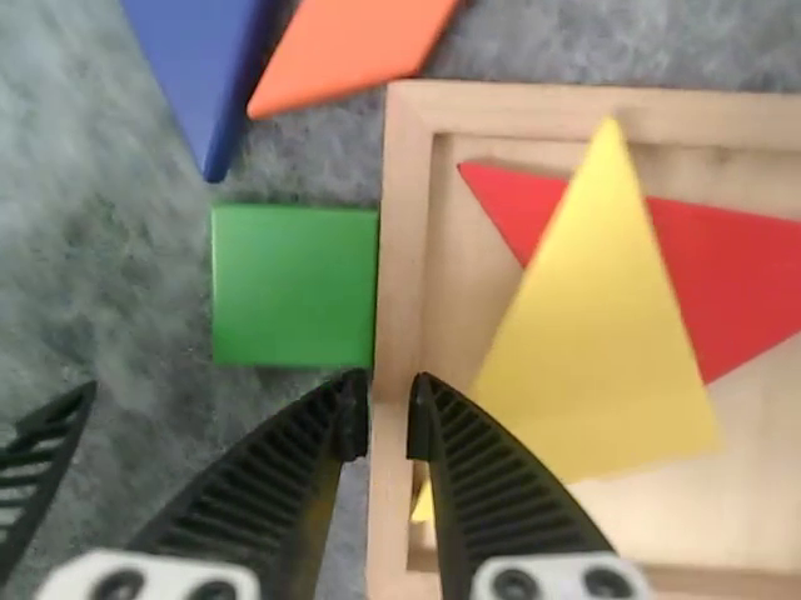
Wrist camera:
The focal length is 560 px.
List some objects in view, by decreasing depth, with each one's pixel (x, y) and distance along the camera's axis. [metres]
1. wooden tray: [725, 525], 0.136 m
2. green square block: [293, 285], 0.121 m
3. yellow triangle block: [591, 364], 0.116 m
4. red triangle block: [736, 275], 0.114 m
5. blue triangle block: [207, 58], 0.111 m
6. orange parallelogram block: [329, 49], 0.109 m

